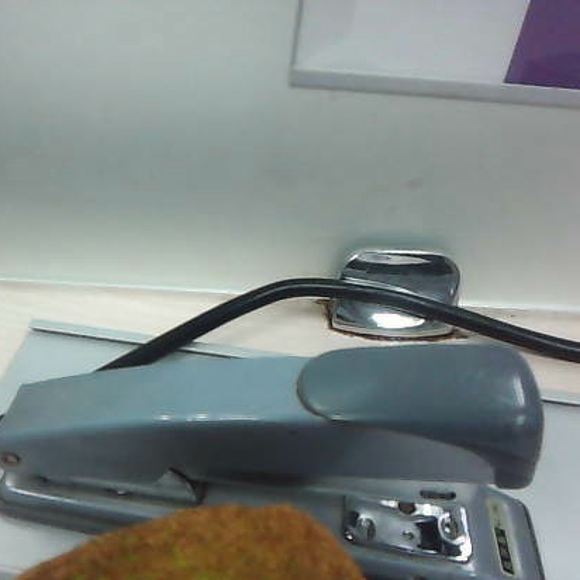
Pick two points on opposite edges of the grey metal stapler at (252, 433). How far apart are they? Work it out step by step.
Real size ≈ 11.6 cm
Edge pixels: (20, 388), (522, 486)
Apparent size = √((522 − 20)² + (486 − 388)²) = 511 px
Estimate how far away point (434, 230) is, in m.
0.221
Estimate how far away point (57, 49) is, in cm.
18.8
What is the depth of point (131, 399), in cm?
14.5
